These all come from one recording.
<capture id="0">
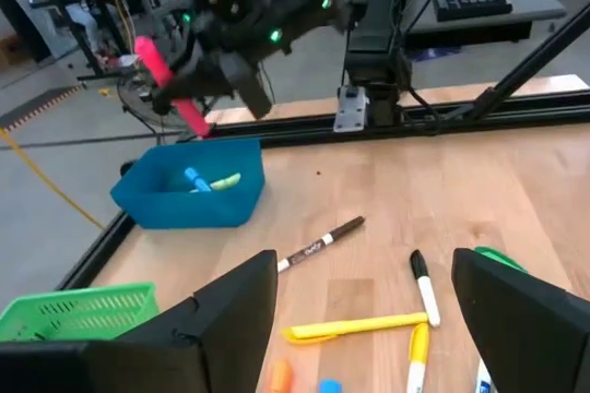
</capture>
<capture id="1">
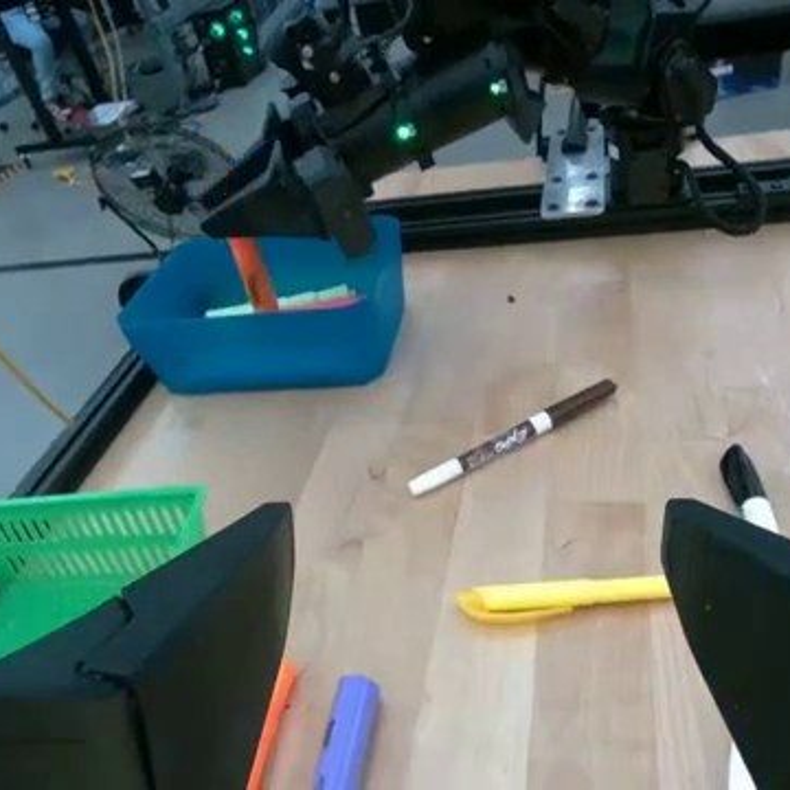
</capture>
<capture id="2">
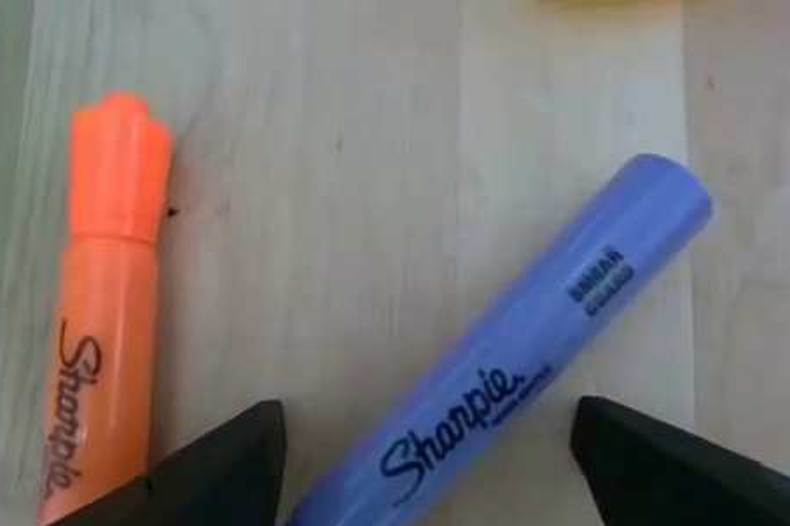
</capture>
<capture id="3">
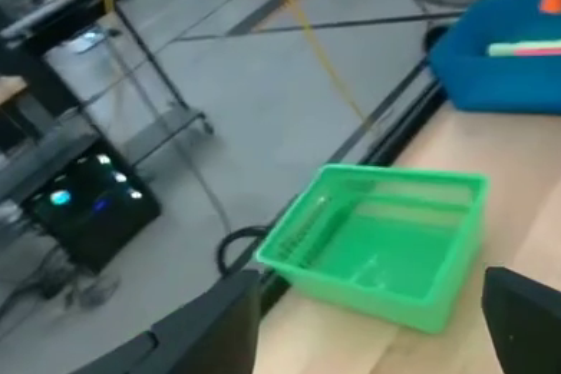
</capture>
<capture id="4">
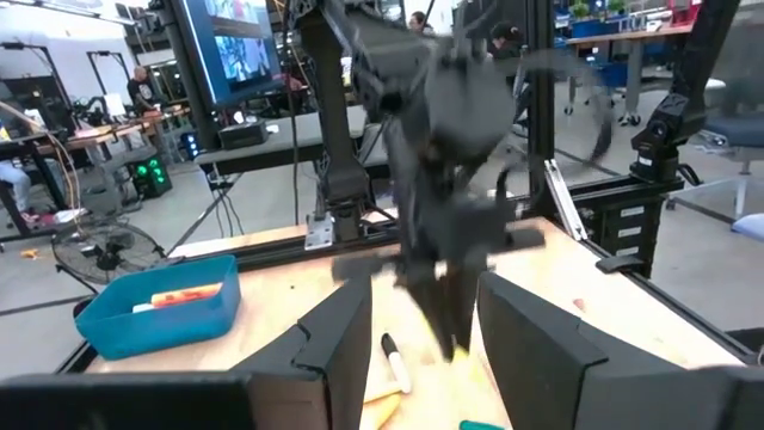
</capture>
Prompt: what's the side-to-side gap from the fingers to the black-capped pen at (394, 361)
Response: 0.1 cm to the left

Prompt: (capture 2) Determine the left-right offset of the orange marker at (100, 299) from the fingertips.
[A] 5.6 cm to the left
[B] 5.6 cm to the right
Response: A

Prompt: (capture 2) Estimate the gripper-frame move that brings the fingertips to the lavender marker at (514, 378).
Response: 1.2 cm to the right / 1.6 cm up / 1.5 cm back

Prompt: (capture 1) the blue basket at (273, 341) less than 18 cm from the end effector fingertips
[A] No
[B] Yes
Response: A

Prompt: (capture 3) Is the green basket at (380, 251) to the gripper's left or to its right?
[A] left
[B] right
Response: B

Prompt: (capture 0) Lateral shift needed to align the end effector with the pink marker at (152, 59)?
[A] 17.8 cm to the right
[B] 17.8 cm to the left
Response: B

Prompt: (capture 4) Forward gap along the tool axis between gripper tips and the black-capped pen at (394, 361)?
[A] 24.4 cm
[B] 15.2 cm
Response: A

